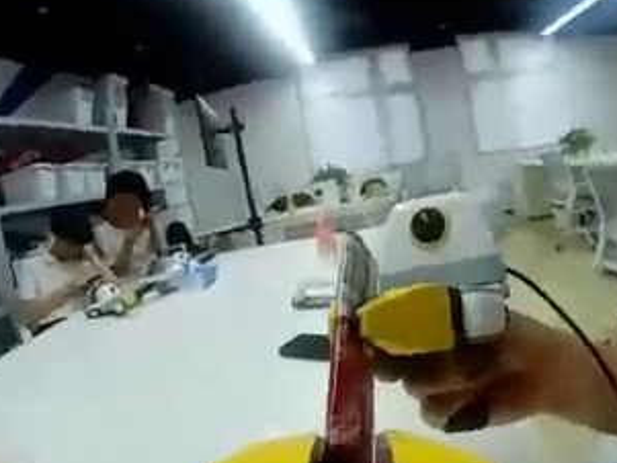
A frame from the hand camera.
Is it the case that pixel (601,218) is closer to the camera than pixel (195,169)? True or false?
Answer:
True
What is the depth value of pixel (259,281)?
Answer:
~1.29 meters
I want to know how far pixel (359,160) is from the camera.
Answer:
~5.10 meters
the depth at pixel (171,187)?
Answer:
~4.64 meters
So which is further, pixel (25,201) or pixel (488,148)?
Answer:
Pixel (488,148)
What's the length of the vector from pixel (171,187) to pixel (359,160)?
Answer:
~2.21 meters
